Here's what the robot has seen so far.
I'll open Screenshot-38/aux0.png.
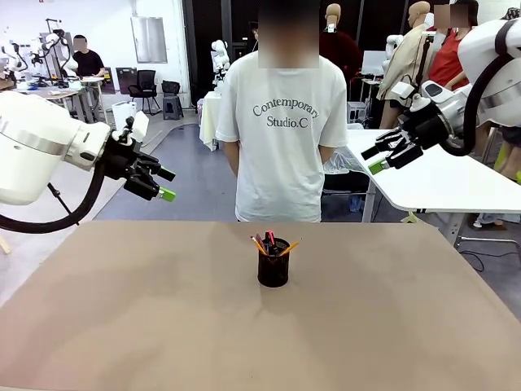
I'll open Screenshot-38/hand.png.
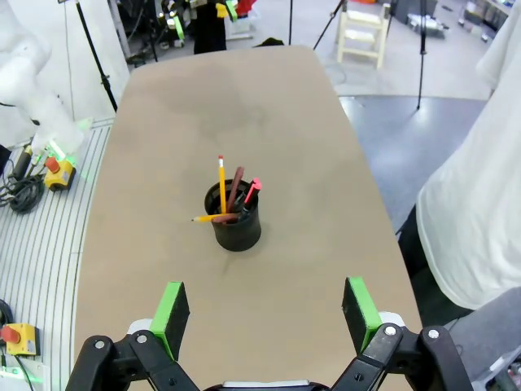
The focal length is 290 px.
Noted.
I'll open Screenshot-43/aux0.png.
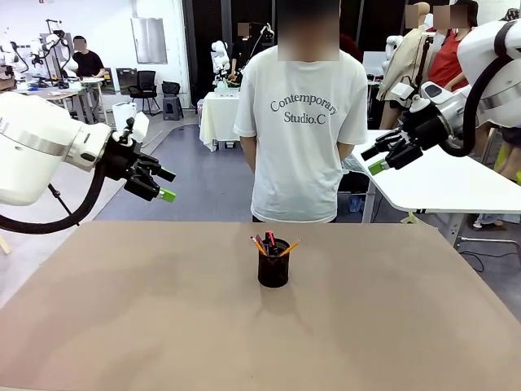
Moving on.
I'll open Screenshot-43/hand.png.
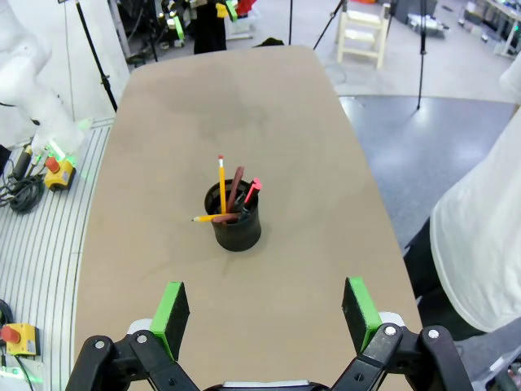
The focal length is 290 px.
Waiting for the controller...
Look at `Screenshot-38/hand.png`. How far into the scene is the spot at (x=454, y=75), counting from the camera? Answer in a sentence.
Looking through the camera, the spot at (x=454, y=75) is about 2.53 m away.
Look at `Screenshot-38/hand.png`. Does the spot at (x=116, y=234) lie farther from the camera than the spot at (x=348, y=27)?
Nope.
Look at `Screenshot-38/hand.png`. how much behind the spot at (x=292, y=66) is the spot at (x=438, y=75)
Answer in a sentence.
Relative to the spot at (x=292, y=66), the spot at (x=438, y=75) is further back by 1.69 m.
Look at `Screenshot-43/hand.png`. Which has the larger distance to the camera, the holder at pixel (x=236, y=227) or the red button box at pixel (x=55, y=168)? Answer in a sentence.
Depth comparison of the holder at pixel (x=236, y=227) and the red button box at pixel (x=55, y=168): the farther is the red button box.
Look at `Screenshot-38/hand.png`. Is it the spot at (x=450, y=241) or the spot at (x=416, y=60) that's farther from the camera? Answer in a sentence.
For the spot at (x=450, y=241) versus the spot at (x=416, y=60), the deeper object is the spot at (x=416, y=60).
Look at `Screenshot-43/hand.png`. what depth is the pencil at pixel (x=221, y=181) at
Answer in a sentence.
From the lens, the pencil at pixel (x=221, y=181) is about 0.45 m away.
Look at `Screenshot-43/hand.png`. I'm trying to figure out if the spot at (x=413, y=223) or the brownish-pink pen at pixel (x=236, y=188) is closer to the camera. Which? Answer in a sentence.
Of the spot at (x=413, y=223) and the brownish-pink pen at pixel (x=236, y=188), the shallower in depth is the brownish-pink pen at pixel (x=236, y=188).
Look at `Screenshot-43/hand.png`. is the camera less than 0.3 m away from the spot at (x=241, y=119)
Nope.
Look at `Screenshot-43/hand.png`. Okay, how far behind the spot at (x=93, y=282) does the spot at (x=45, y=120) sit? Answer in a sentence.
The spot at (x=45, y=120) is more remote from the camera than the spot at (x=93, y=282) by 0.23 m.
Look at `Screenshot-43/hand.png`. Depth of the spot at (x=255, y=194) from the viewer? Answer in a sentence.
The distance between the lens and the spot at (x=255, y=194) is 0.44 m.
